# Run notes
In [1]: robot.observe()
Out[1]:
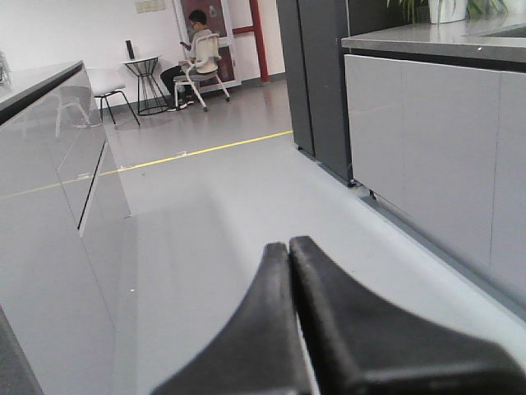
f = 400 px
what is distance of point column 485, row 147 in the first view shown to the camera That's 3.9 feet.
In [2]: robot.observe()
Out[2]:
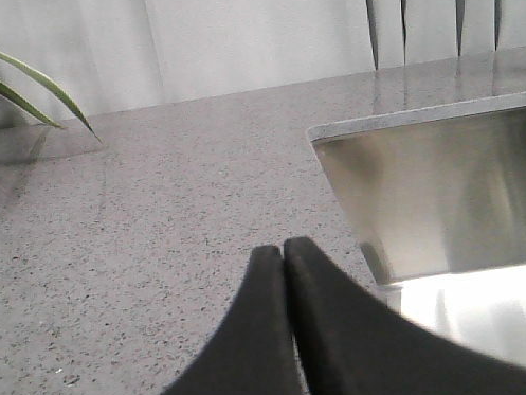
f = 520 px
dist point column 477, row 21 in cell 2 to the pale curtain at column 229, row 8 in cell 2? Around 1.1 feet.
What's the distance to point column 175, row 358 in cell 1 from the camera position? Looks like 4.1 feet.
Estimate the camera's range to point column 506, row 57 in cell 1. About 3.3 feet.
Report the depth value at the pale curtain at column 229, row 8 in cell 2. Depth: 2.1 feet.
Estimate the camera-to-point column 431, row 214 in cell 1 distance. Somewhere near 4.9 feet.
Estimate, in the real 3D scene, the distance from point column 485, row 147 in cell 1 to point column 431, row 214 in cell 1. They're about 1.3 feet apart.
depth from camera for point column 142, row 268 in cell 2 1.1 feet, roughly.
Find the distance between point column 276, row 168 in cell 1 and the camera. The depth is 8.5 feet.
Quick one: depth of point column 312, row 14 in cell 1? Approximately 6.9 feet.
